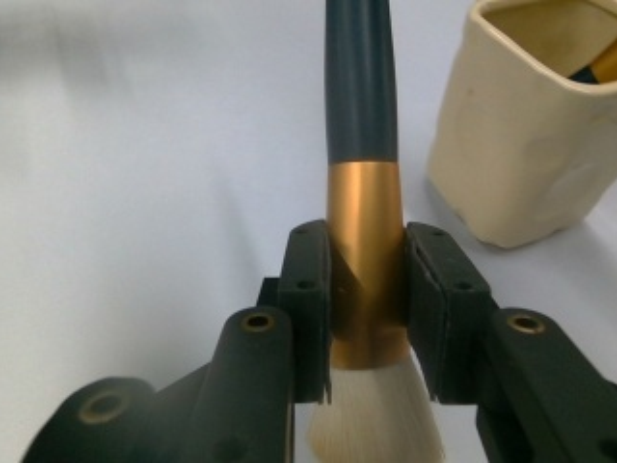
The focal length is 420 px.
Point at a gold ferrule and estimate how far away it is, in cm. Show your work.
Location: (365, 215)
Opposite edges: (365, 162), (371, 366)
Apparent span = sqrt((371 - 365)^2 + (366 - 162)^2) = 204 px
Real span ≈ 4.1 cm
Depth = focal length * real span / apparent span = 420 * 4.1 / 204 = 8.4 cm
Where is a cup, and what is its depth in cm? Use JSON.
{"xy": [540, 137], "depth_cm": 17.4}
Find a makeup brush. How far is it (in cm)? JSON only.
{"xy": [373, 425], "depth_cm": 7.8}
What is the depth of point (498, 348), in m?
0.063
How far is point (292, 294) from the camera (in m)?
0.070
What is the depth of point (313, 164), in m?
0.282
